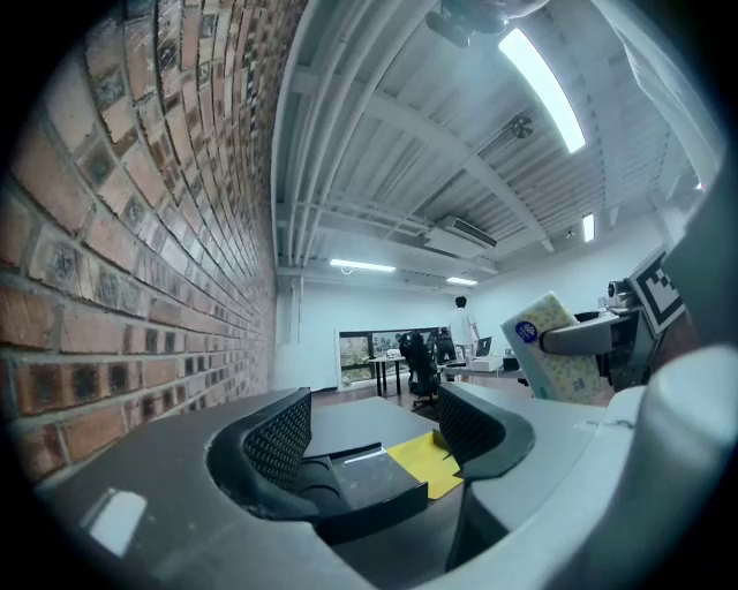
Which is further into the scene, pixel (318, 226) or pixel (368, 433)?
That's pixel (318, 226).
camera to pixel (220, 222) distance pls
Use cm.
Close to 47.6 centimeters.
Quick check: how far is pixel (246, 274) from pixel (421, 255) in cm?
Best guess: 319.0 centimeters.
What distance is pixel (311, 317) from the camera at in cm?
Close to 355.7 centimeters.
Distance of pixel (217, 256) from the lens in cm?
49.4 centimeters or so.
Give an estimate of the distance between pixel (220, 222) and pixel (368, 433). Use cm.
Estimated: 94.8 centimeters.
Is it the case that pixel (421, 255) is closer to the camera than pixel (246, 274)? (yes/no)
no
